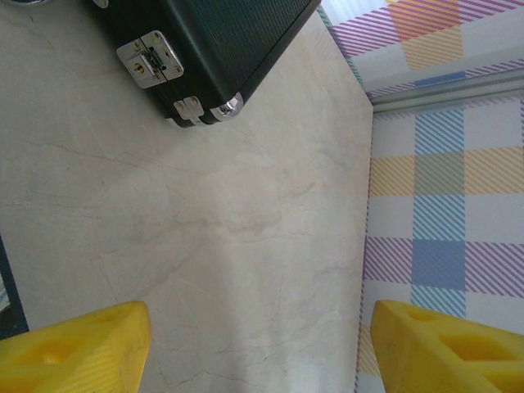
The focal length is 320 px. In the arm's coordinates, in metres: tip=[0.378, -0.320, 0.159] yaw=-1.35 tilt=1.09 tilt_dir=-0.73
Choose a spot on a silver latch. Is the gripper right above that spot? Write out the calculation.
Silver latch: pixel (150, 59)
Spot straight below the gripper: (38, 278)
Error right in the image: about 0.034 m
Error up in the image: about 0.121 m
Image right, in the arm's axes = (cos(yaw), sin(yaw)) = (cos(-1.35), sin(-1.35)) = (0.219, -0.976)
Image up, in the arm's axes = (-sin(yaw), cos(yaw)) = (0.976, 0.219)
Move = error right * image right + error up * image up = 0.034 * (0.219, -0.976) + 0.121 * (0.976, 0.219) = (0.126, -0.007) m
Target = tip + move = (0.378, -0.320) + (0.126, -0.007) = (0.504, -0.327) m
Distance to move = sqrt(0.126^2 + (-0.007)^2) = 0.126 m
Lined up (within 0.02 m)? 0.126 >= 0.02, so no
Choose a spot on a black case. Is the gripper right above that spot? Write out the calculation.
Black case: pixel (205, 52)
Spot straight below the gripper: (38, 278)
Error right in the image: about 0.048 m
Error up in the image: about 0.122 m
Image right, in the arm's axes = (cos(yaw), sin(yaw)) = (cos(-1.35), sin(-1.35)) = (0.219, -0.976)
Image up, in the arm's axes = (-sin(yaw), cos(yaw)) = (0.976, 0.219)
Move = error right * image right + error up * image up = 0.048 * (0.219, -0.976) + 0.122 * (0.976, 0.219) = (0.130, -0.020) m
Target = tip + move = (0.378, -0.320) + (0.130, -0.020) = (0.508, -0.340) m
Distance to move = sqrt(0.130^2 + (-0.020)^2) = 0.132 m
Lined up (within 0.02 m)? 0.132 >= 0.02, so no
